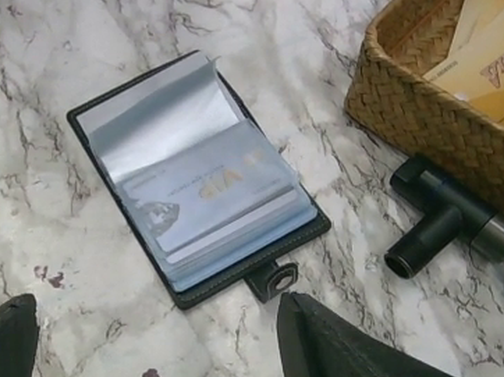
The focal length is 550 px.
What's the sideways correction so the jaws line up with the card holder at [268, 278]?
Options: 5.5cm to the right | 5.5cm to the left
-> 5.5cm to the right
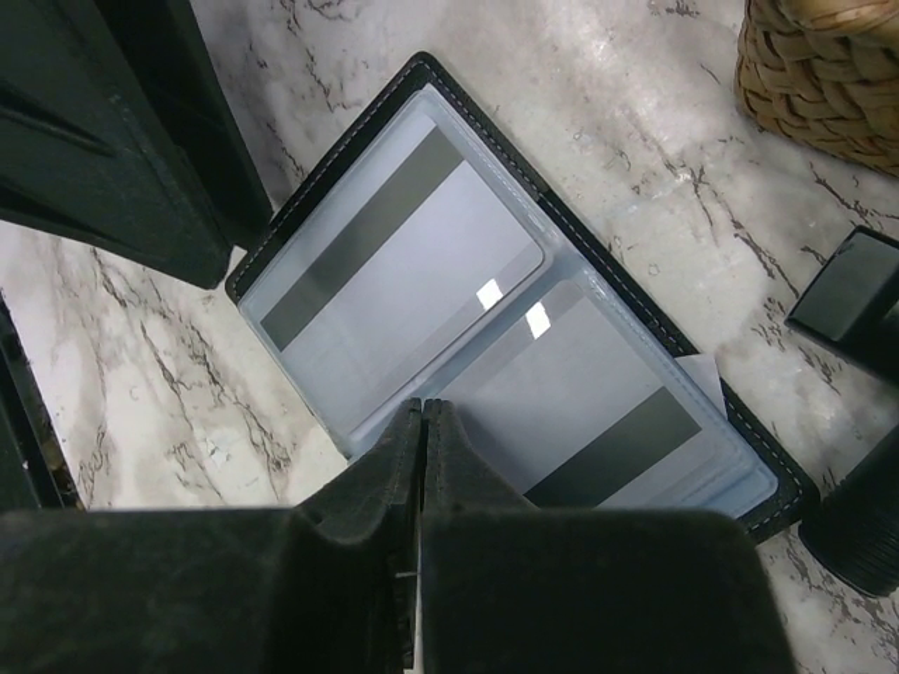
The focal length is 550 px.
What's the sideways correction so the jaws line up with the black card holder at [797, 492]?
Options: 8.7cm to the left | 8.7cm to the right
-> 8.7cm to the right
